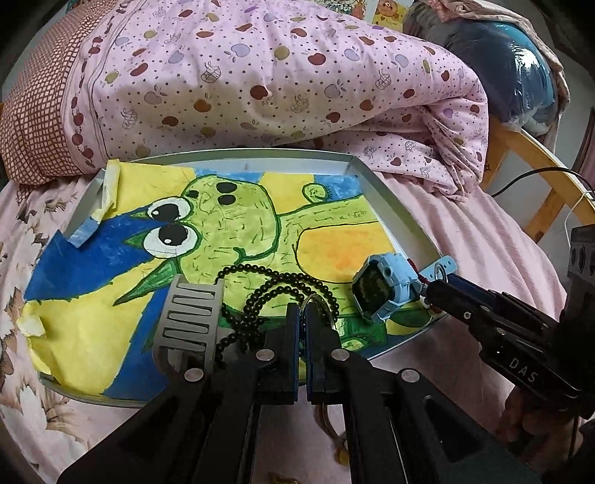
| crayon drawing visible | true |
| the point at (347, 191) ↔ the tray at (387, 193) distance | 53 mm |
